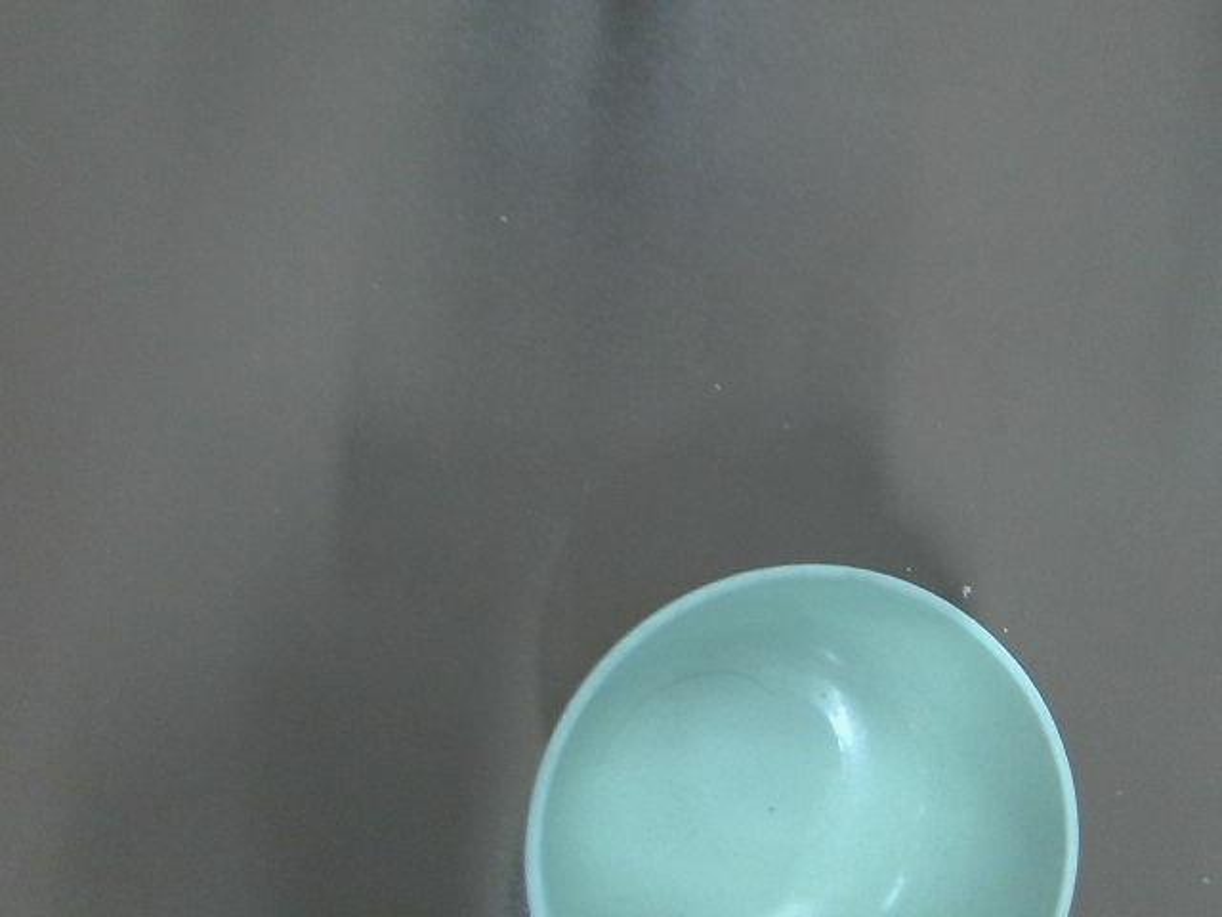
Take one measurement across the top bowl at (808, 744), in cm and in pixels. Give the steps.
Physical size ≈ 12.6 cm
Edge pixels: (550, 741), (1060, 741)
Size in the image = 1060 - 550 = 510 px
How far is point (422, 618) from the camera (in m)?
0.258
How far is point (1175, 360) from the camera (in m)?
0.282
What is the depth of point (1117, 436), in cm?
27.9
